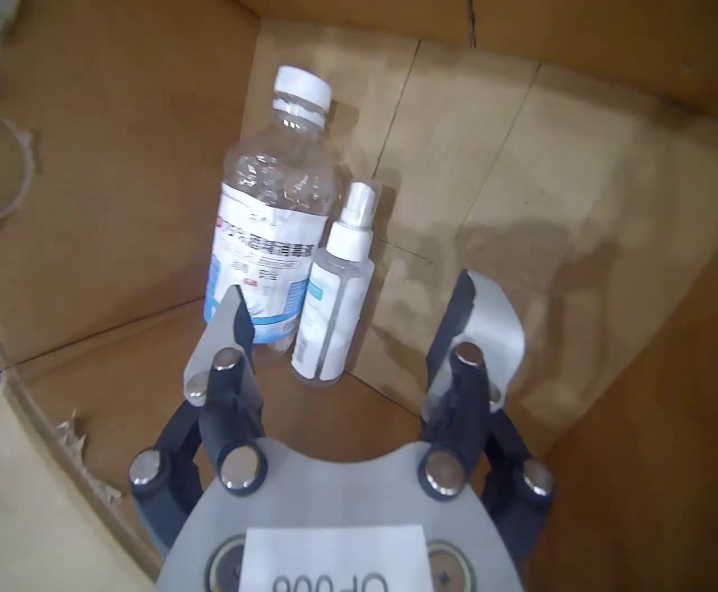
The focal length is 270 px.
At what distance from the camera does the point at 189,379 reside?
0.272ft

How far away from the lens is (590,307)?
13.2 centimetres

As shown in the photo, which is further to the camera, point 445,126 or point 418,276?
point 418,276

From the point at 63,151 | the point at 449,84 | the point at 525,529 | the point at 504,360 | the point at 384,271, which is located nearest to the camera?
the point at 525,529

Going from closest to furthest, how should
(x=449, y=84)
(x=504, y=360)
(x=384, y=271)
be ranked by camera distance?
(x=504, y=360), (x=449, y=84), (x=384, y=271)

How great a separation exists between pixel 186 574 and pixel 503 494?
0.073m

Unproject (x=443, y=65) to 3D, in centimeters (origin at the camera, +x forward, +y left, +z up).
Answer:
(12.9, -4.8, 11.2)

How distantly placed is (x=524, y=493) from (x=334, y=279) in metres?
0.123

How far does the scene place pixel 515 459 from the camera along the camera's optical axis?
0.073 meters

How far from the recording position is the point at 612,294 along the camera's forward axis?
0.414 ft

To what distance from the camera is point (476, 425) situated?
0.064 meters

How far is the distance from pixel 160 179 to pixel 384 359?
183mm

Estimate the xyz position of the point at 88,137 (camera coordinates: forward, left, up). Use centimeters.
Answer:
(11.2, 11.6, 6.7)

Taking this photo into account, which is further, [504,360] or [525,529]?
[504,360]

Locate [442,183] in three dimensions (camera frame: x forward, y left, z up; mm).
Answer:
(148, -52, 57)

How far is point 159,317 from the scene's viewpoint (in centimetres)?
19.3

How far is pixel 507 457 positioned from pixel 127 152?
203mm

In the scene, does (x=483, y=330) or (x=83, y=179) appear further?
(x=83, y=179)

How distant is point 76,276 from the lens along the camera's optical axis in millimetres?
135

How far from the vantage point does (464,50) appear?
12.4 centimetres

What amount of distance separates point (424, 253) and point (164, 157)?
15.9 cm

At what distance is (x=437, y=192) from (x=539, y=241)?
0.060 metres

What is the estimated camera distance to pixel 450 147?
141mm
